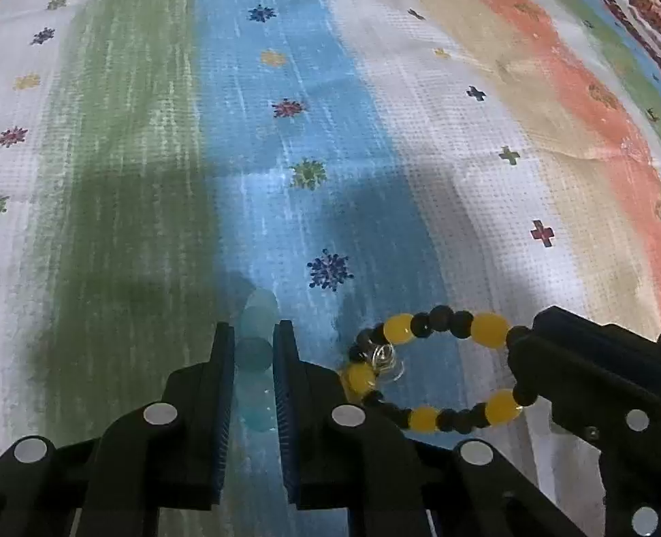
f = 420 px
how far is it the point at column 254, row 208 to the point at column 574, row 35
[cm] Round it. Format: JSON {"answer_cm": 48}
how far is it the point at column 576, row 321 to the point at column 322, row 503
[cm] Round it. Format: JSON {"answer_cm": 9}
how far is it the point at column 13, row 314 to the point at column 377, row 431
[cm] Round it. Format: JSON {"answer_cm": 18}
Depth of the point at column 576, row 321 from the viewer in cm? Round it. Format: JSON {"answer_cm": 11}
